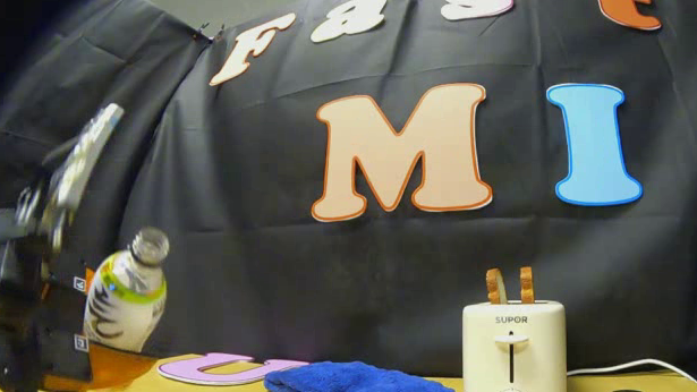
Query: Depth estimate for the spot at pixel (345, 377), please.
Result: It's roughly 50.2 cm from the lens.
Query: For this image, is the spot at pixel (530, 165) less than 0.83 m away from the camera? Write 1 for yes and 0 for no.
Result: 1
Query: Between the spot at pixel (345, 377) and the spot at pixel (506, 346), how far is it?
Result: About 27.4 cm, straight-line.
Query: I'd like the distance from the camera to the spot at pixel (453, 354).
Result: The spot at pixel (453, 354) sits about 63.0 cm away.
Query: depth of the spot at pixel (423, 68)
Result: Approximately 82.2 cm.
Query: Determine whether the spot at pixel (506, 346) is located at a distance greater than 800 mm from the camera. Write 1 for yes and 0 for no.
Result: 0
